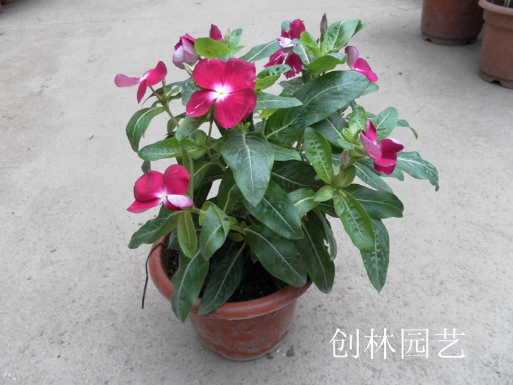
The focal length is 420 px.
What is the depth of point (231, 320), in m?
0.39
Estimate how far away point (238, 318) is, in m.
0.39
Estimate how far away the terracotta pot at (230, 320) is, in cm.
45.2
